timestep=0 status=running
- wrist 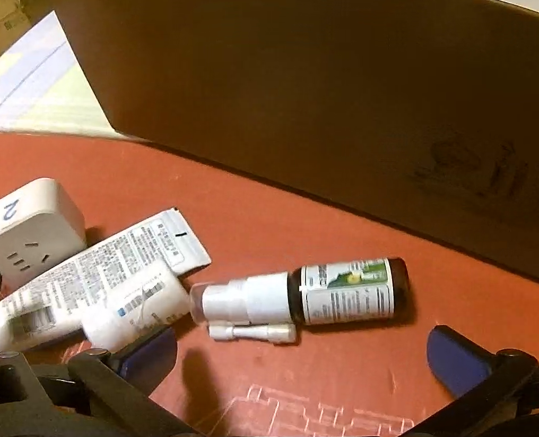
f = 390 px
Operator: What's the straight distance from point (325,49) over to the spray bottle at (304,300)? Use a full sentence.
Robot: The spray bottle at (304,300) lies at a distance from point (325,49) of about 0.092 m.
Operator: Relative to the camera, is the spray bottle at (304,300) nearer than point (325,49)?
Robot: No
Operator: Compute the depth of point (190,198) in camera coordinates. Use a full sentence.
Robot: In this image, the depth of point (190,198) is roughly 0.220 m.
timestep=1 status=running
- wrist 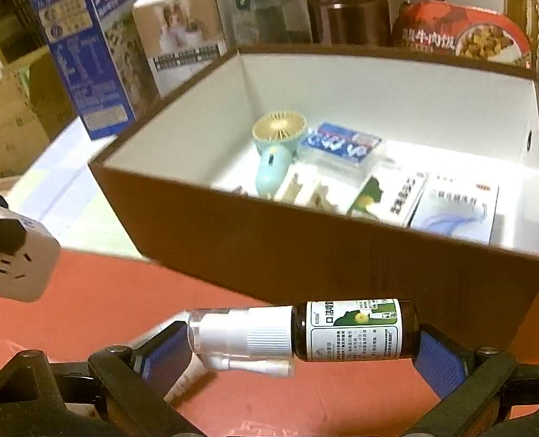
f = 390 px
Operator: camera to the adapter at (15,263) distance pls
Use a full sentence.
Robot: Seen from the camera, the adapter at (15,263) lies at a depth of 0.181 m.
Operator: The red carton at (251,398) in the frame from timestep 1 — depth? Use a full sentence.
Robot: The red carton at (251,398) in the frame from timestep 1 lies at roughly 0.261 m from the camera.
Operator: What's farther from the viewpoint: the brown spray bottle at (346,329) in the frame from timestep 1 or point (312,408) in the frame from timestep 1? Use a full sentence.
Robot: From the camera's viewpoint, the farther of the brown spray bottle at (346,329) in the frame from timestep 1 and point (312,408) in the frame from timestep 1 is point (312,408) in the frame from timestep 1.
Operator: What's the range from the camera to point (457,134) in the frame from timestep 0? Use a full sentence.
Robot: The camera's distance to point (457,134) in the frame from timestep 0 comes out to 0.123 m.
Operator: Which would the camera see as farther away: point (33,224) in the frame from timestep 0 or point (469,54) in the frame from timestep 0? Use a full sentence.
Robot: Of point (33,224) in the frame from timestep 0 and point (469,54) in the frame from timestep 0, the one sitting further away is point (33,224) in the frame from timestep 0.
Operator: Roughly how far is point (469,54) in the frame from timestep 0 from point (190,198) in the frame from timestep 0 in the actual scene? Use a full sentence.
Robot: The real-world distance between point (469,54) in the frame from timestep 0 and point (190,198) in the frame from timestep 0 is approximately 0.163 m.
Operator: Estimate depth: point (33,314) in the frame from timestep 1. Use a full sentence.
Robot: Point (33,314) in the frame from timestep 1 is at a depth of 0.362 m.
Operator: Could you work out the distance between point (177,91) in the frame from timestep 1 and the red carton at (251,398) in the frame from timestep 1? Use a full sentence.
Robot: The direct distance between point (177,91) in the frame from timestep 1 and the red carton at (251,398) in the frame from timestep 1 works out to 0.297 m.
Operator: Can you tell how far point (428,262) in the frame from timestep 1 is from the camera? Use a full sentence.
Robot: Measured from the camera, point (428,262) in the frame from timestep 1 is 0.194 m away.
